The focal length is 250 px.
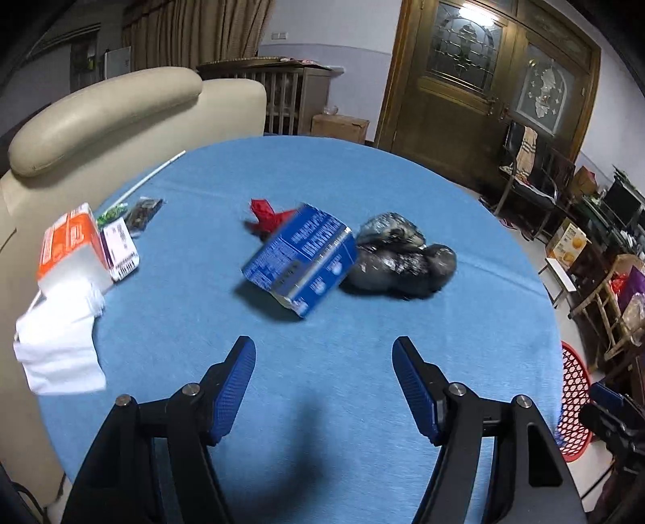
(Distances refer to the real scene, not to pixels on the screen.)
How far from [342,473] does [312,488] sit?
25mm

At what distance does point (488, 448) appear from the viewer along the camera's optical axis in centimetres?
14.8

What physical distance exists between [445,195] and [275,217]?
40.3 centimetres

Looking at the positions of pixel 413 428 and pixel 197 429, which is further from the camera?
pixel 413 428

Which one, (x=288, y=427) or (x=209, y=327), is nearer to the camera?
(x=288, y=427)

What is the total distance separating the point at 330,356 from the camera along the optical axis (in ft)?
0.685

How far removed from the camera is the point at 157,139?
424 mm

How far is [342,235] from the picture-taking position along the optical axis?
0.704 ft

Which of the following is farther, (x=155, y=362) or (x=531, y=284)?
(x=531, y=284)

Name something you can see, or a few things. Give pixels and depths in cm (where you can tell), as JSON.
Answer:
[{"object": "orange-and-white box", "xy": [71, 246]}, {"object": "red scrap", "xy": [268, 216], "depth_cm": 28.7}, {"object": "blue-clothed round table", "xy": [363, 343], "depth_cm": 22.1}, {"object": "cream sofa", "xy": [101, 109]}, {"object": "wooden door", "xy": [484, 81]}, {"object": "small purple-and-white pack", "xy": [121, 248], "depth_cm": 23.9}]

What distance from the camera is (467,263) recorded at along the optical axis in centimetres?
32.3

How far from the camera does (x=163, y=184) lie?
1.282ft

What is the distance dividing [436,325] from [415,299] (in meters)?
0.039

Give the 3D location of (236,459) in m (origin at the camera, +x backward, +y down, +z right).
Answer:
(-0.138, 0.135, -0.063)

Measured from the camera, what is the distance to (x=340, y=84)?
6.291 ft

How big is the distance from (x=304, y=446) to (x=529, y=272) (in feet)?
1.507

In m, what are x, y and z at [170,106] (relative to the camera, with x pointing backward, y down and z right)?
(-0.405, -0.408, -0.362)

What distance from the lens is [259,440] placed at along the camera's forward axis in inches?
5.98
